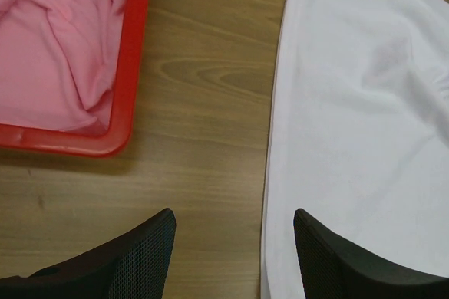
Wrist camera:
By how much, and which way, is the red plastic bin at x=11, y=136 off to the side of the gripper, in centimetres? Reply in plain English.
Roughly 13.0 cm to the left for the red plastic bin.
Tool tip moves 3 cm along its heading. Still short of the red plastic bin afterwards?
Yes
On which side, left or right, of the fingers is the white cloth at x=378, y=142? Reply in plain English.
Right, that's it.
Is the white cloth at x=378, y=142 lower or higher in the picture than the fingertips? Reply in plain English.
The white cloth at x=378, y=142 is higher in the picture.
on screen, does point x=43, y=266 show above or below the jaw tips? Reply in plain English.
Point x=43, y=266 appears below the jaw tips in the frame.
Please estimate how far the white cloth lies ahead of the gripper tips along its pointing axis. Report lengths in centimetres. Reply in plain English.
17.5 cm along the approach axis.
